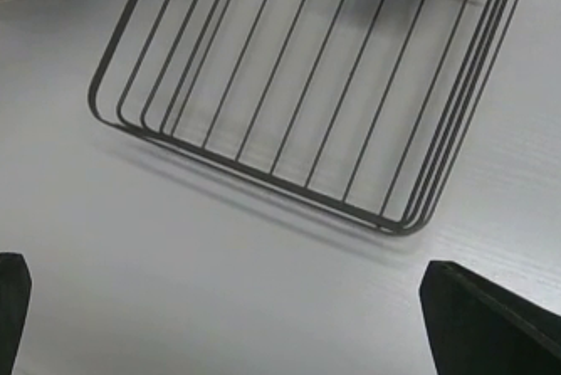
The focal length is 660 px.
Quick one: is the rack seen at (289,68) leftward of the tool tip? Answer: No
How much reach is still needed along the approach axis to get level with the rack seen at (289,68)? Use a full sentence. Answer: In the gripper's forward direction, the gap from the tips to the rack seen at (289,68) measures 345 millimeters.
